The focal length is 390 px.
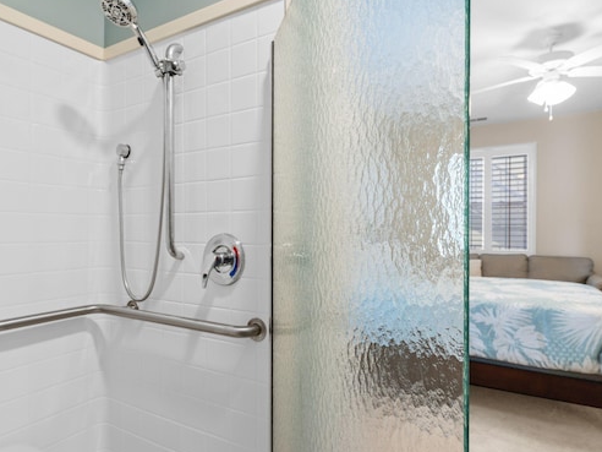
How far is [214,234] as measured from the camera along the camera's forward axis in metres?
1.22

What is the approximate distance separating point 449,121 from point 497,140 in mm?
5395

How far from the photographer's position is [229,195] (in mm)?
1203

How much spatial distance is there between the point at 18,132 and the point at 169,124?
493 mm

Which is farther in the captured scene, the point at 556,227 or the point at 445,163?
the point at 556,227

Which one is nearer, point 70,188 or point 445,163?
point 445,163

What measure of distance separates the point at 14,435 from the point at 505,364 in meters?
2.65

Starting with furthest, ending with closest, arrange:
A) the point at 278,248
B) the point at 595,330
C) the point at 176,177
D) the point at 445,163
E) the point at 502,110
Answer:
the point at 502,110, the point at 595,330, the point at 176,177, the point at 278,248, the point at 445,163

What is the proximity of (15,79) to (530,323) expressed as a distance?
9.62 ft

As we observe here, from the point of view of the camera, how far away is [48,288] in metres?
1.30

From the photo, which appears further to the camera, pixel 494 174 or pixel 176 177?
pixel 494 174

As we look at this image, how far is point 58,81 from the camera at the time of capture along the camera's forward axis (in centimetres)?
132

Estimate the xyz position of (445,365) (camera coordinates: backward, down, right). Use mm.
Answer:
(-457, 158, 163)

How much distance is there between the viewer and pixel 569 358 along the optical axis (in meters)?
2.40

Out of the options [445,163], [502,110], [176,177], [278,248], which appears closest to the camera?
[445,163]

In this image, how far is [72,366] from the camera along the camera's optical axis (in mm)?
1362

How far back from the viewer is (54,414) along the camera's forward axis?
1.30 meters

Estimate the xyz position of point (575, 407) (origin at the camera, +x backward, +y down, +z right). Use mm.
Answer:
(-2755, 1212, 1828)

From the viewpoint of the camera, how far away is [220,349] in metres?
1.21

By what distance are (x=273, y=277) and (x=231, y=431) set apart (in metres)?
0.50

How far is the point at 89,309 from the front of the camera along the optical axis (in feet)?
4.45

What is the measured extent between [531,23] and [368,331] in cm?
304

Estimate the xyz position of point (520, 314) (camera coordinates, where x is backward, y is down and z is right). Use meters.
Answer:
(-2.61, 0.56, 1.40)
